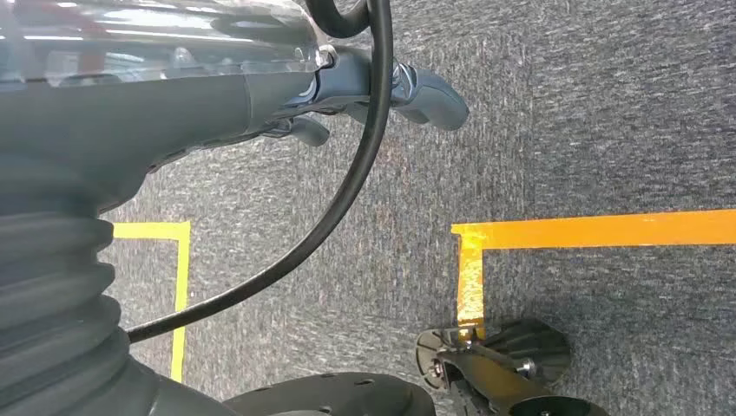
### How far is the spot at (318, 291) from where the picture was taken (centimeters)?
78.2 cm

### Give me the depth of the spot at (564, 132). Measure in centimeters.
57.8 cm

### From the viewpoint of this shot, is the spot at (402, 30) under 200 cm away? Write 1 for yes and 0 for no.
1

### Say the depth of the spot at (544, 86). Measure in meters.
0.596 m

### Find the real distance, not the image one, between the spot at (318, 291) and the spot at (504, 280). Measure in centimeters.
37.2 cm

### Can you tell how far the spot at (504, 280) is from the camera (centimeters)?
60.7 cm

